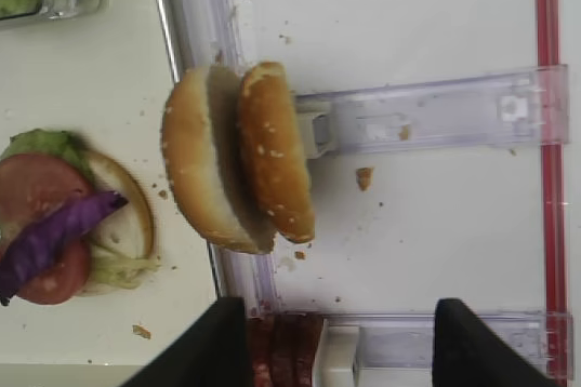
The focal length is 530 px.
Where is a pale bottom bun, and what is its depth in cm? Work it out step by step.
Pixel: (200, 146)
Endpoints: (190, 71), (231, 249)
Apparent span = √((231 - 190)² + (249 - 71)²) = 183 px
Real span ≈ 7.7 cm
Depth = focal length × real span / apparent span = 530 × 7.7 / 183 = 22.3 cm
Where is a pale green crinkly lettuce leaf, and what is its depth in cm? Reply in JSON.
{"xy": [61, 145], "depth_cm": 30.1}
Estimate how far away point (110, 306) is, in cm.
34.2
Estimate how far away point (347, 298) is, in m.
0.312
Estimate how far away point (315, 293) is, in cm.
31.5
